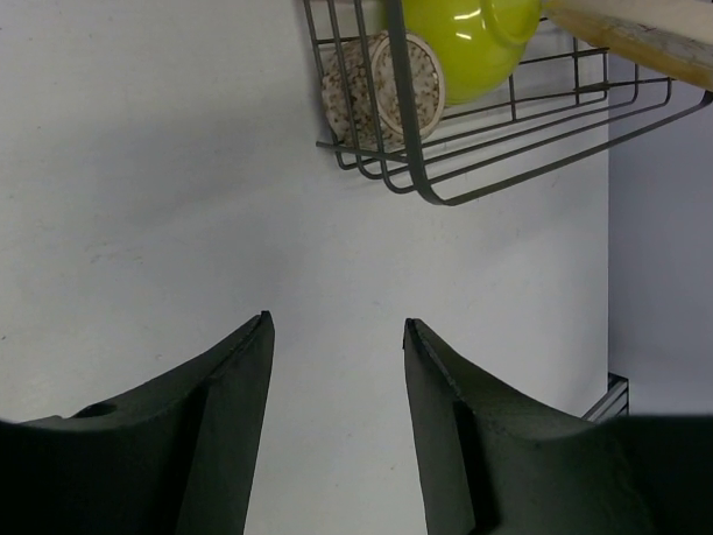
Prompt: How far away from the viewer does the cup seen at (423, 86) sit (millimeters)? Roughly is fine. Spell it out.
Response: Two hundred seventy-three millimetres

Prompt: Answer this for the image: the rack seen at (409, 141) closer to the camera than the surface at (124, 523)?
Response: No

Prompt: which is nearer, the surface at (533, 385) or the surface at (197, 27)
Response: The surface at (197, 27)

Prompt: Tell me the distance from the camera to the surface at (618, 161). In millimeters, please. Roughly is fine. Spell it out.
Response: Five hundred eighty-nine millimetres

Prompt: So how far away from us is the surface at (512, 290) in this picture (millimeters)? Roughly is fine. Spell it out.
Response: Four hundred seventy-three millimetres

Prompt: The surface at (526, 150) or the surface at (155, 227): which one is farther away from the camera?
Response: The surface at (526, 150)

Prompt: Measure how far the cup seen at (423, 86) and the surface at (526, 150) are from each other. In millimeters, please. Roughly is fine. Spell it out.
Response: Two hundred nine millimetres

